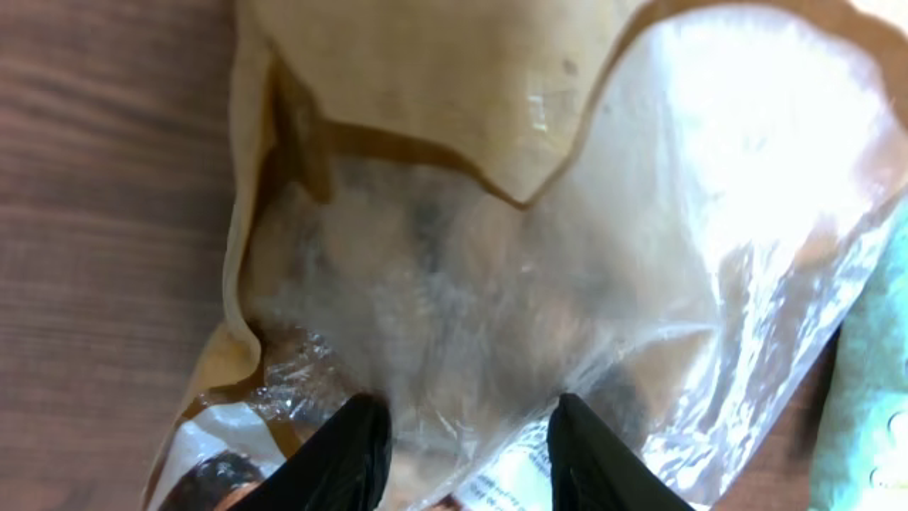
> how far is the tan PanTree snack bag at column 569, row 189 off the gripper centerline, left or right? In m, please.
Right: 0.027 meters
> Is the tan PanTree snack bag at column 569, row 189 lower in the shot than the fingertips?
No
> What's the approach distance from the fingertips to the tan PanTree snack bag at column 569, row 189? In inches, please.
About 1.2 inches
